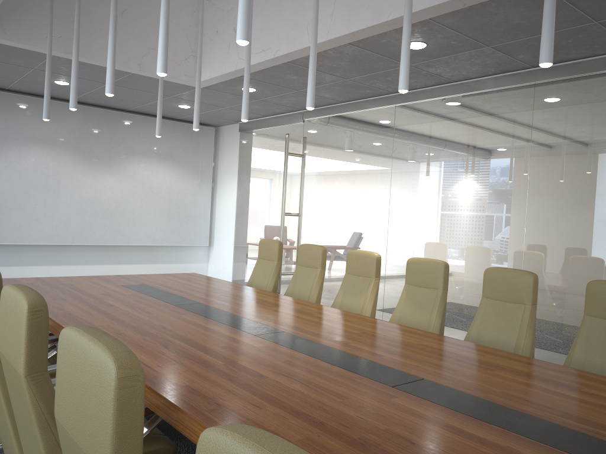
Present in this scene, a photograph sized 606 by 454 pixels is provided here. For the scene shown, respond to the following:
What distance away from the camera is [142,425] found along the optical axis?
3.82ft

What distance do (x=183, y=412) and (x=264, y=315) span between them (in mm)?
2102

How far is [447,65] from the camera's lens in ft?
19.4

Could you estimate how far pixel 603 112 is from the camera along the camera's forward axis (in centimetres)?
526

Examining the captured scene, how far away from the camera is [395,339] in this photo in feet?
12.2

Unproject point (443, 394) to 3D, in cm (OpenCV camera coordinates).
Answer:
(69, 82, 256)

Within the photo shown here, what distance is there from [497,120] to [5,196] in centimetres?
757

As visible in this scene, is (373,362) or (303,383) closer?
(303,383)

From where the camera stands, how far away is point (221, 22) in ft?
22.5

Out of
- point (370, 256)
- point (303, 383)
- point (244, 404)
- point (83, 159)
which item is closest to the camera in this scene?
point (244, 404)

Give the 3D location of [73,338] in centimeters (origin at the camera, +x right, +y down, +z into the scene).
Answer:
(-58, 28, 134)

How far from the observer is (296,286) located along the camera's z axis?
6.00m

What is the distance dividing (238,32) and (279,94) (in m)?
5.09

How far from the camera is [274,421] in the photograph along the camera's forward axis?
2.11 meters

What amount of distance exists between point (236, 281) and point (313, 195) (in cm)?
277

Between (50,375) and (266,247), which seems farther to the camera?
(266,247)

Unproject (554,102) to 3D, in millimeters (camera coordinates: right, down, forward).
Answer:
(2708, -1340, 5644)

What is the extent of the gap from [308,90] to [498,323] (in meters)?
2.43

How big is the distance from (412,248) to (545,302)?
1.89m

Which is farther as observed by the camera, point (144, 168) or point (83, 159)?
point (144, 168)

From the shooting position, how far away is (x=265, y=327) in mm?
3824

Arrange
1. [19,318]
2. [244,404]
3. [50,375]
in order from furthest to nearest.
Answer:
[50,375] > [244,404] > [19,318]

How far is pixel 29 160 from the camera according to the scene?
8763 millimetres
